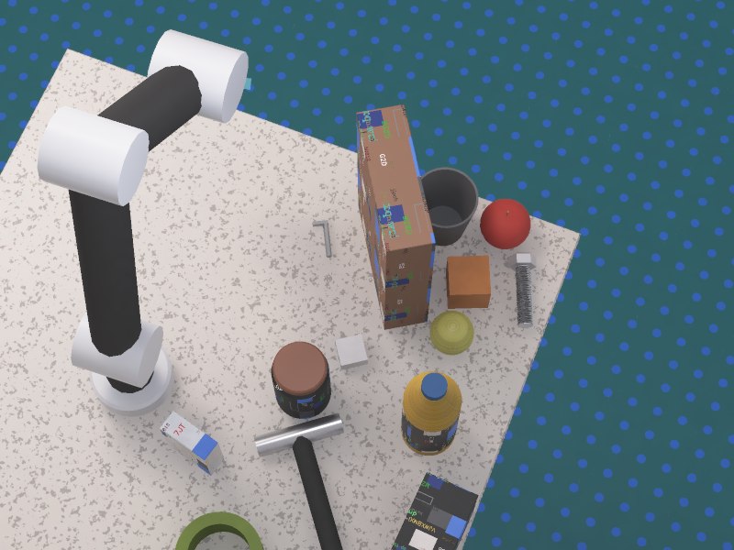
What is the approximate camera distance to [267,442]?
1876mm

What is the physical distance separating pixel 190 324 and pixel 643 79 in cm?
150.5

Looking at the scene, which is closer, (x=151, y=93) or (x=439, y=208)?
(x=151, y=93)

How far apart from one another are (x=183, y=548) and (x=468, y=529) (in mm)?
350

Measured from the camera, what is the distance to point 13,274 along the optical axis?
198.4 cm

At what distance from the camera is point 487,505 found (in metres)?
2.825

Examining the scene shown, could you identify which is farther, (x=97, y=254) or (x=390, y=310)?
(x=390, y=310)

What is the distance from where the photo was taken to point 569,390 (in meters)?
2.904

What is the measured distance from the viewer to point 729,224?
302.5 cm

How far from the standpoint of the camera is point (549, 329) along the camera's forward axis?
294.8cm

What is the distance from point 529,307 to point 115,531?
59.3 cm

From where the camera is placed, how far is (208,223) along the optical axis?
2009 mm

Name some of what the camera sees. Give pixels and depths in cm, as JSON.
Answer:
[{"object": "box", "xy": [394, 216], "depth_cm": 171.3}, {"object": "cup", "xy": [450, 203], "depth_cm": 200.3}]

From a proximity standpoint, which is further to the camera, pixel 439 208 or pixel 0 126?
pixel 0 126

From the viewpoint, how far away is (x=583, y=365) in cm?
292.2

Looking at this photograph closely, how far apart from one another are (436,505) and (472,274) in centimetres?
31.1

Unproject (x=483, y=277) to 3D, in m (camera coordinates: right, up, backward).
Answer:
(0.149, -0.003, -1.925)

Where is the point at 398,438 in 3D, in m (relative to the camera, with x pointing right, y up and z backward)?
(0.040, -0.206, -1.904)
